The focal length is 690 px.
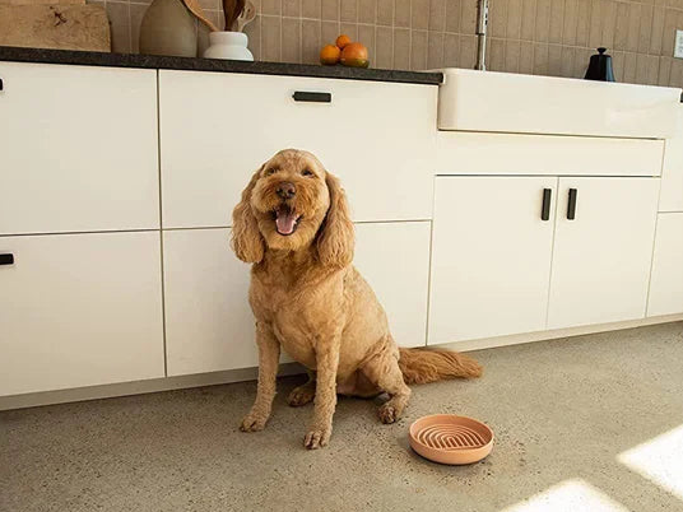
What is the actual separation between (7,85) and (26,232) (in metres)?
0.40

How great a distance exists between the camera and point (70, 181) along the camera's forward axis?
1.98 meters

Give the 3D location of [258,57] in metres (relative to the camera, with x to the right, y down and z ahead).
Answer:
(-0.33, -0.78, 2.74)

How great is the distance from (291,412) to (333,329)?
1.27 feet

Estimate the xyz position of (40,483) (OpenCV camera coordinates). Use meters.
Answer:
(-0.73, 0.55, 1.67)

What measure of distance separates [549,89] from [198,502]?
184 cm

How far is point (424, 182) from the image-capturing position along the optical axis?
7.88ft

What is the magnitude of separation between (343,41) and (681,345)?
185 cm

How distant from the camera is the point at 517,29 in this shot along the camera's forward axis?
10.5 ft

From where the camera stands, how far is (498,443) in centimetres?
189

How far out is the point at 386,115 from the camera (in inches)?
90.7

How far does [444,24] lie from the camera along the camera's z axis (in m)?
3.03

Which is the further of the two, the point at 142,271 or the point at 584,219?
the point at 584,219

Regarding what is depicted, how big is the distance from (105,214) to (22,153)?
0.27m

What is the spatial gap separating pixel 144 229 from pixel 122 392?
0.55 metres

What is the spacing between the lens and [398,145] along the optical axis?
92.0 inches

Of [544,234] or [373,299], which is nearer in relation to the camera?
[373,299]

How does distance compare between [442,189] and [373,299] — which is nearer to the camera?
[373,299]

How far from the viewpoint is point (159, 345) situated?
217 cm

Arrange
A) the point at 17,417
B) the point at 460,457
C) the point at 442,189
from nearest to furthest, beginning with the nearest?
the point at 460,457
the point at 17,417
the point at 442,189

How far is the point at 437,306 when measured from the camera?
2526 millimetres

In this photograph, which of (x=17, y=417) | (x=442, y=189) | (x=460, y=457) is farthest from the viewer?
(x=442, y=189)

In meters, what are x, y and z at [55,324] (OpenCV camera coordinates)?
(-0.84, 0.20, 2.03)
